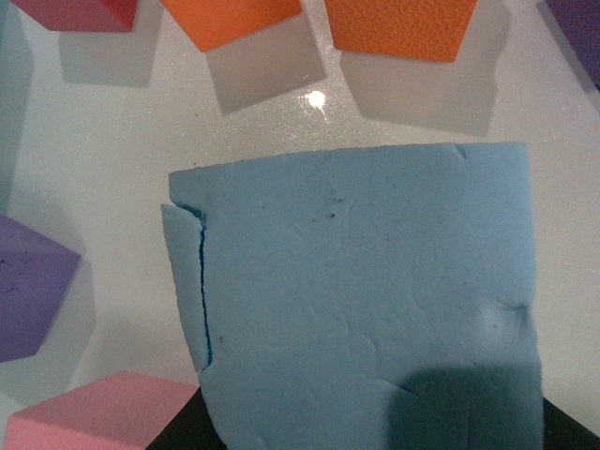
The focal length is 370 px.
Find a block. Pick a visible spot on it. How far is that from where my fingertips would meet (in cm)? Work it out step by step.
Where the fingertips would meet: at (329, 313), depth ≈ 10.0 cm
Block: at (354, 283), depth ≈ 5.8 cm
Ahead = object depth − fingertip depth = 5.8 − 10.0 = -4.2 cm
Right of the fingertips ≈ 0.1 cm
Down from the fingertips ≈ -1.4 cm
Distance = √(ahead² + right² + down²) = √((-4.2)² + 0.1² + (-1.4)²) = 4.4 cm
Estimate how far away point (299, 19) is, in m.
0.19
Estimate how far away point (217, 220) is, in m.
0.07
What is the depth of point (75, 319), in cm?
20.6
